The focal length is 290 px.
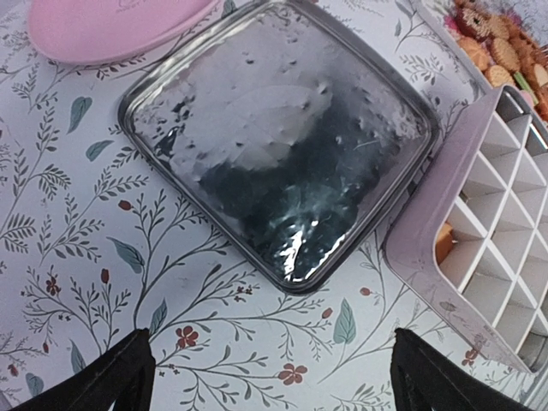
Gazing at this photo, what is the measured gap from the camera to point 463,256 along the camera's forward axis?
163mm

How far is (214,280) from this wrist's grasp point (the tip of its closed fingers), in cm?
9.4

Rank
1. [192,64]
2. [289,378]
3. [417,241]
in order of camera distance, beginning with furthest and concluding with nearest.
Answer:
[192,64] > [289,378] > [417,241]

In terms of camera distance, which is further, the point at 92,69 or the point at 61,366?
the point at 92,69

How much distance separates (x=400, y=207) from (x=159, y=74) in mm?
204

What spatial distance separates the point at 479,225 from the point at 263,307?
5.87 inches

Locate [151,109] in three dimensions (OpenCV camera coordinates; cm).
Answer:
(-8.5, -6.5, 18.9)

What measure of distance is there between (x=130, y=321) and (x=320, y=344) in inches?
5.10

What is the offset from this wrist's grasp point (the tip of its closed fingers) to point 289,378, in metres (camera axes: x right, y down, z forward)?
(0.012, 0.070, 0.082)

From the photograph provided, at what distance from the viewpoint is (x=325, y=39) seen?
21.4 cm

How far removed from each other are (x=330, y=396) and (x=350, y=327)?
5.5 cm

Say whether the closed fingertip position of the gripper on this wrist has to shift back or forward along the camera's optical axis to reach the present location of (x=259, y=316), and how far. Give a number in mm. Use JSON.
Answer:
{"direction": "forward", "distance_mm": 86}

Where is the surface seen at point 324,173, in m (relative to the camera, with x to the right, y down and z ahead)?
(0.036, -0.019, 0.195)

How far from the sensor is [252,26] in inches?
8.19

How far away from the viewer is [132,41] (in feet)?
0.630

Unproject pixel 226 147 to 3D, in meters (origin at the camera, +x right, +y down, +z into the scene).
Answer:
(-0.030, -0.036, 0.191)

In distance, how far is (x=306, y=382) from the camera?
176 mm

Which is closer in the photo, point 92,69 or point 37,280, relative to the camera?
point 37,280

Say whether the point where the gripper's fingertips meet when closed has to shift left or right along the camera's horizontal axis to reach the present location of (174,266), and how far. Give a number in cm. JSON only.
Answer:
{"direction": "left", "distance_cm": 6.3}

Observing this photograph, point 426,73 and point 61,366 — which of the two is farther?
point 426,73

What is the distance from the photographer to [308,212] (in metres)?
0.191

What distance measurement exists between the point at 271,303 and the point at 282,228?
0.163ft

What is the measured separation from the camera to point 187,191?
0.184 meters

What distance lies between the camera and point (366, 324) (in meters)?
0.187

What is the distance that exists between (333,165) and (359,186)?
23mm

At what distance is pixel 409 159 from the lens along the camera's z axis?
20.6 centimetres

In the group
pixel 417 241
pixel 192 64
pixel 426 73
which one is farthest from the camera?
pixel 426 73
